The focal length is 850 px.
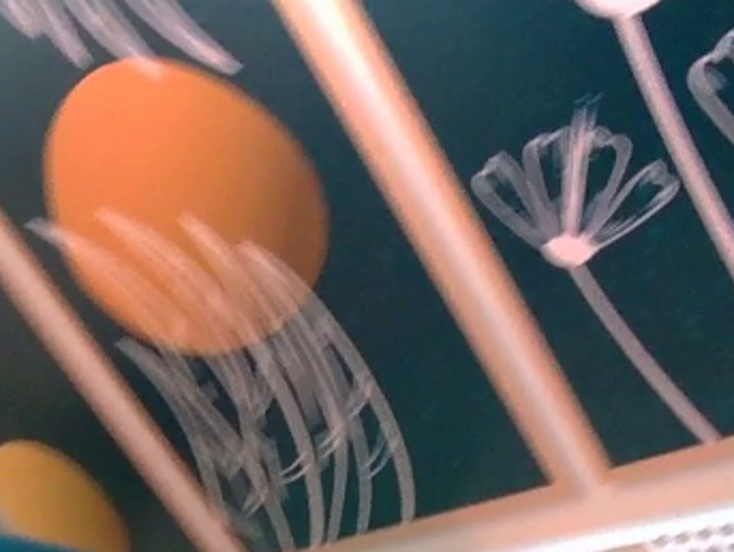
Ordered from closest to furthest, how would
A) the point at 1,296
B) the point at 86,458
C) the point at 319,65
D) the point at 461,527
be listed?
the point at 319,65
the point at 461,527
the point at 1,296
the point at 86,458

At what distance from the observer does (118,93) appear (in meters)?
0.60

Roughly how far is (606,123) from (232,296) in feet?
0.97

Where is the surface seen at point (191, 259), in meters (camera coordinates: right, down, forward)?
(-0.133, -0.012, 0.641)

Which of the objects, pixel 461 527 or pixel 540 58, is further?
pixel 461 527

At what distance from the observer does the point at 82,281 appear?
0.68m

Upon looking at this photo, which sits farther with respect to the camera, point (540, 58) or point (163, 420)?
point (163, 420)

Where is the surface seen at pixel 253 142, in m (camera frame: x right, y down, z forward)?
(-0.078, -0.090, 0.585)

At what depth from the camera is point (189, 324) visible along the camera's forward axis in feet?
2.19

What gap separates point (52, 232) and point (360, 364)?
0.27 m

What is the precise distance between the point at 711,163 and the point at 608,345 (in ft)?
0.43

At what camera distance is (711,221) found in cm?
51.4

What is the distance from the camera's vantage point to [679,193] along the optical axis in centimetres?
51.4

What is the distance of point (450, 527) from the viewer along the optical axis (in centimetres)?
67.1

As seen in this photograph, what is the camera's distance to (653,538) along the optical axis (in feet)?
1.88

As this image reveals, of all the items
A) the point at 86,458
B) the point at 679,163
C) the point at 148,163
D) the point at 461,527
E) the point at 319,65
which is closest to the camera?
the point at 679,163

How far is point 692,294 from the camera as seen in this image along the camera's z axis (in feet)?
1.76

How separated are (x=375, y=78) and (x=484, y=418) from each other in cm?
25.3

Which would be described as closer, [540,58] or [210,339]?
[540,58]

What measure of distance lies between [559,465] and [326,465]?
18.9cm

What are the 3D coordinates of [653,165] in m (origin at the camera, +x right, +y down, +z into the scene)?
(0.167, -0.063, 0.512)

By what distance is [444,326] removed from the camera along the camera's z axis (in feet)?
1.96

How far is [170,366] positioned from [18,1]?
0.29 m
